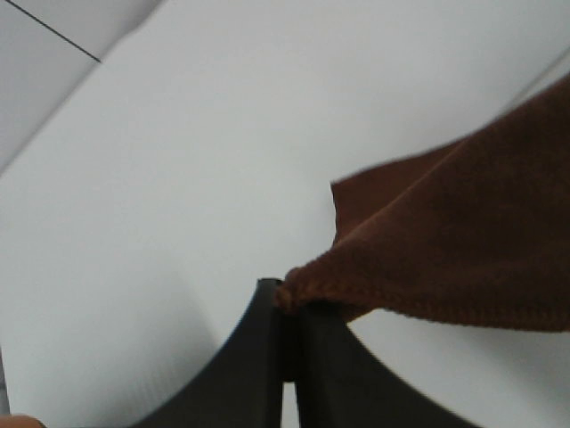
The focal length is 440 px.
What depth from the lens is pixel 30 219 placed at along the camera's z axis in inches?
29.11

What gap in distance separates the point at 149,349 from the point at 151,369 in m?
0.023

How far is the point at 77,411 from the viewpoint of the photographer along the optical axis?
20.14 inches

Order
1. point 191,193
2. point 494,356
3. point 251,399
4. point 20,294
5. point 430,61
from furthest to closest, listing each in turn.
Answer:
point 20,294 → point 191,193 → point 430,61 → point 494,356 → point 251,399

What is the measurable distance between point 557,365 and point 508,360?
0.094ft

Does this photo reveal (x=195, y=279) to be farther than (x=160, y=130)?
No

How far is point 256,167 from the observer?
498 millimetres

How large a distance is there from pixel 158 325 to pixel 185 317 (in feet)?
0.131

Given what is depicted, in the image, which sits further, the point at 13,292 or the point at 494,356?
the point at 13,292

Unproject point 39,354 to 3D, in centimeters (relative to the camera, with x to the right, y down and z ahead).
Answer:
(-32.4, 21.2, 59.1)

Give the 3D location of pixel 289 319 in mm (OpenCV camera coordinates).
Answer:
(1, 31, 108)

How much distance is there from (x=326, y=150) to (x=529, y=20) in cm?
20.9

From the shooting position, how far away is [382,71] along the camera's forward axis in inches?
17.67

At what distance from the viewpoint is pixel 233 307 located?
17.43 inches

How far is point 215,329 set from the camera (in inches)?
17.56

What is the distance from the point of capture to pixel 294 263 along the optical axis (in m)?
0.422

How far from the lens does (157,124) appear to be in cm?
63.8

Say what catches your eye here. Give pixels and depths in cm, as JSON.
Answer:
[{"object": "white bench", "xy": [179, 160], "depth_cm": 57.8}]
